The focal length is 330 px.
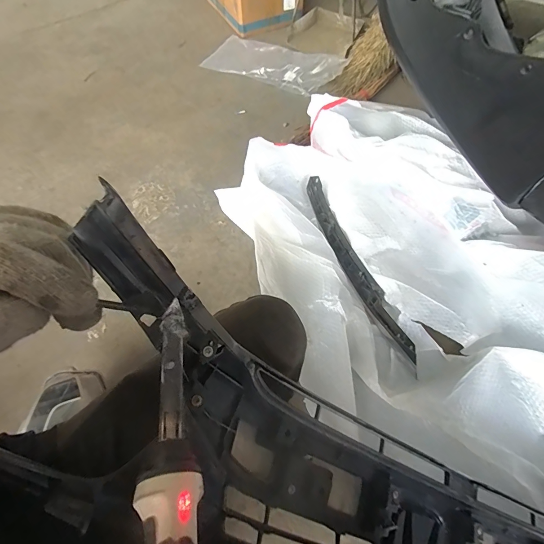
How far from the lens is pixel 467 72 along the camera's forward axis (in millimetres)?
564

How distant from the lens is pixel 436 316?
795mm

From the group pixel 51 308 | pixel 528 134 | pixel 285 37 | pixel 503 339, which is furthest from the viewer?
pixel 285 37

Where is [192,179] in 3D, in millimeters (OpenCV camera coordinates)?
(-259, -305, 1088)

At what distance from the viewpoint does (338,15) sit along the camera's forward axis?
1.50 meters

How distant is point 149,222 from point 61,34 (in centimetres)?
121.3

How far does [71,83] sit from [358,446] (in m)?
1.65

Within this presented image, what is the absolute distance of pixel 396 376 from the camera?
755 mm

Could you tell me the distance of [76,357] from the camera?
2.705ft

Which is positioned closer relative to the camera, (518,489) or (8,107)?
(518,489)

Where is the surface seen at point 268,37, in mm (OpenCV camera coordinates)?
(-15, -1060, 1483)

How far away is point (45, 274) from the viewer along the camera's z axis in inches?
6.42

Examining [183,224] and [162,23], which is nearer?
[183,224]

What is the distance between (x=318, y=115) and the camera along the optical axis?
0.94 metres

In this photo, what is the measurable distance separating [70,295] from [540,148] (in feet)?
2.35

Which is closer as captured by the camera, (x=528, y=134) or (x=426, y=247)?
(x=528, y=134)

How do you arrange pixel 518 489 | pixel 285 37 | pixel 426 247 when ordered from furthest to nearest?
pixel 285 37 → pixel 426 247 → pixel 518 489

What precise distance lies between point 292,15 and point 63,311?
1.80m

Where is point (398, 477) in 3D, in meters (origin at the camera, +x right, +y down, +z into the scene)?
(0.177, 0.288, 0.476)

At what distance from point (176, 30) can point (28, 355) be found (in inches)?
59.61

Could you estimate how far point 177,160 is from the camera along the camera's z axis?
113.0 cm

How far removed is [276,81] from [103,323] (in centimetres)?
108.8

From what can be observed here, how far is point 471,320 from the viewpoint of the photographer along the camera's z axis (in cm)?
79.3
